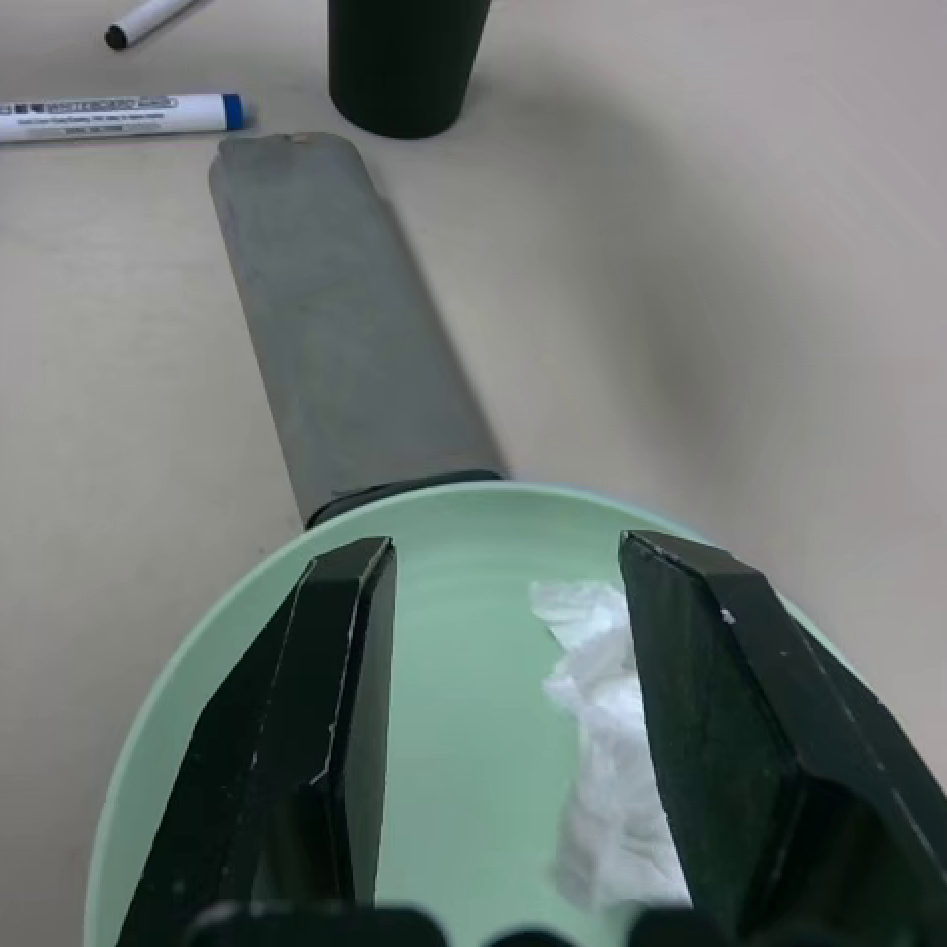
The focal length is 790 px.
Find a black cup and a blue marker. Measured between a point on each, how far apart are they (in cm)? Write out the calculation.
Black cup: pixel (402, 55), depth ≈ 27.0 cm
Blue marker: pixel (81, 119), depth ≈ 26.7 cm
Offset in the image plane ≈ 11.2 cm
Depth offset = 27.0 - 26.7 = 0.3 cm
Straight-line distance = √(offset in the image plane² + depth offset²) = √(11.2² + 0.3²) = 11.2 cm
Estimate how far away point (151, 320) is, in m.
0.240
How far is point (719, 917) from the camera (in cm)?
7.0
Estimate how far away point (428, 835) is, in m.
0.174
